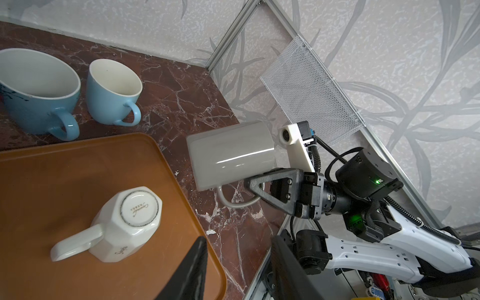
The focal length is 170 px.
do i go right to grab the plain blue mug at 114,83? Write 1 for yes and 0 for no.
0
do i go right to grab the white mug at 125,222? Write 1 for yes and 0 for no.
0
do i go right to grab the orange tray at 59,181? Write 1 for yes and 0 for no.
0
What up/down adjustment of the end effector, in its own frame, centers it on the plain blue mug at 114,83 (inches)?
1.8 in up
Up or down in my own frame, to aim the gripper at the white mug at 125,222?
down
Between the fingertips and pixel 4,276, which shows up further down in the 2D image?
pixel 4,276
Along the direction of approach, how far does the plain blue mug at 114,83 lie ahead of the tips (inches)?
12.4 in
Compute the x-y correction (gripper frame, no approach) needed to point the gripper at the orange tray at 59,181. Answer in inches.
11.2 in left; 3.0 in down
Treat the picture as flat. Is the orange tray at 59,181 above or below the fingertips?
above
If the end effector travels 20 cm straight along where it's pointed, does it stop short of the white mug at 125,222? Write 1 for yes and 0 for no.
0
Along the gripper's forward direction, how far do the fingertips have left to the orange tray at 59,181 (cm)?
16.0 cm
